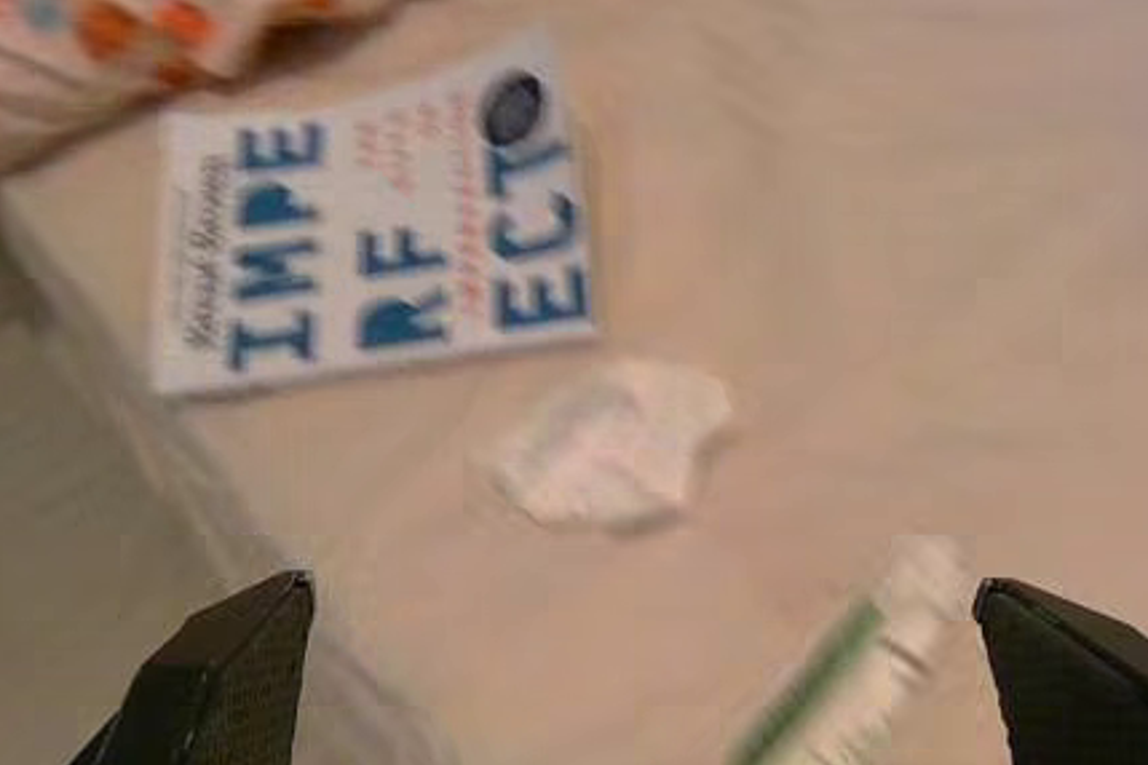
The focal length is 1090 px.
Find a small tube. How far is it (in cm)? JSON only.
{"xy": [806, 747], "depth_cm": 30.2}
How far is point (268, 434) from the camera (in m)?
0.436
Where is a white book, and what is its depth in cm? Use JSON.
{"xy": [378, 247], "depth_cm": 45.7}
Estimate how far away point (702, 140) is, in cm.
48.2
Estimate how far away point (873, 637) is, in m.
0.317
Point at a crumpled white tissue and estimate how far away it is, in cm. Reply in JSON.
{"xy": [616, 442], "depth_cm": 38.4}
